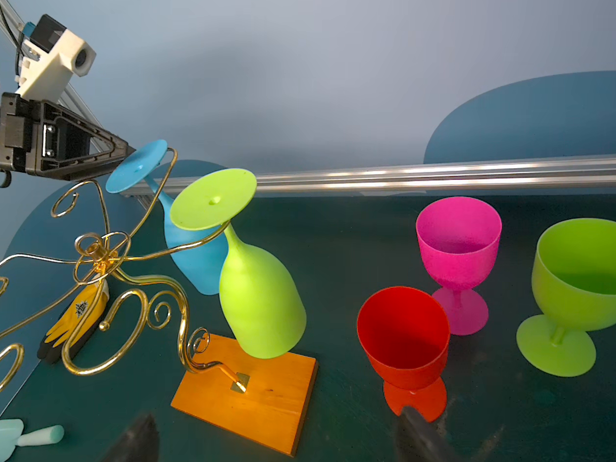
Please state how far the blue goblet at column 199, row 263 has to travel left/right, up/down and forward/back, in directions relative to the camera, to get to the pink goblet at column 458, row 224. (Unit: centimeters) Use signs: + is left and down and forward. -31.7, -4.4, 0.8
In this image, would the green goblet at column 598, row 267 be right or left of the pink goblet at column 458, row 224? right
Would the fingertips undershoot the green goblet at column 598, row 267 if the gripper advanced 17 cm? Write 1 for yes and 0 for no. 1
